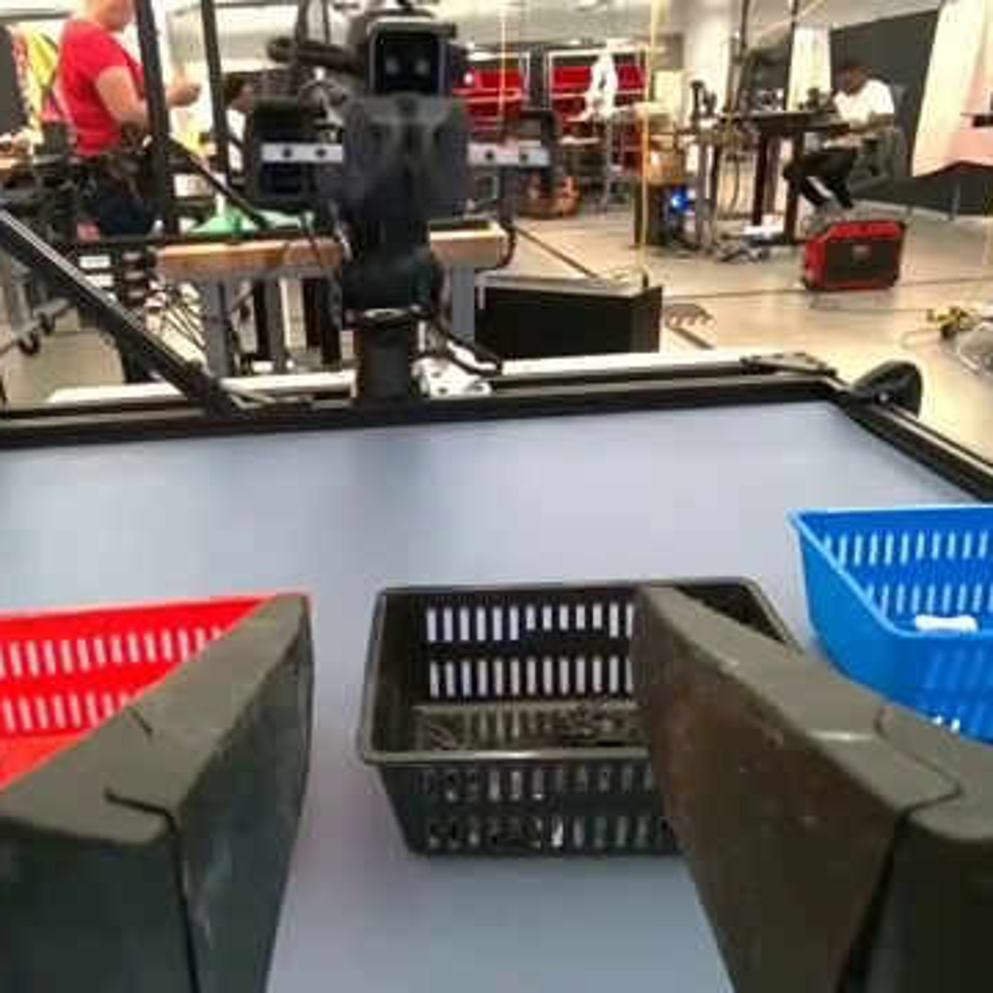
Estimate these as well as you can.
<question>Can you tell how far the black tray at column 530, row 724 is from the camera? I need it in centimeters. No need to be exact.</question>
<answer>Its depth is about 37 cm.</answer>
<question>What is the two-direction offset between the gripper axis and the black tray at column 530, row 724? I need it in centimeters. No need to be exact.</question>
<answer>Correction is 5 cm right and 16 cm down.</answer>
